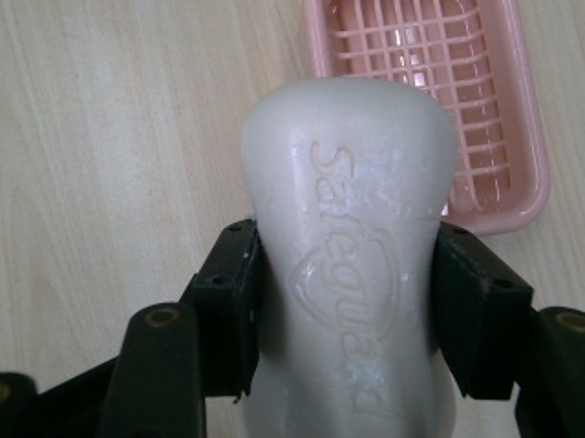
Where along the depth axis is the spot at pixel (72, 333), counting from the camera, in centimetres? Looks like 18.5 centimetres.
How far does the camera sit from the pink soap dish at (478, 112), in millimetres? Estimated at 170 millimetres.
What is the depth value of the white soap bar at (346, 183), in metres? About 0.068 metres from the camera.
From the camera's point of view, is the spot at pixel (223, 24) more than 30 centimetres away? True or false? False
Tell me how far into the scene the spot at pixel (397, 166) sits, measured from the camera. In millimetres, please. 68 millimetres, roughly.
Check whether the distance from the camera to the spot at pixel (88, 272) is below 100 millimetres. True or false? False
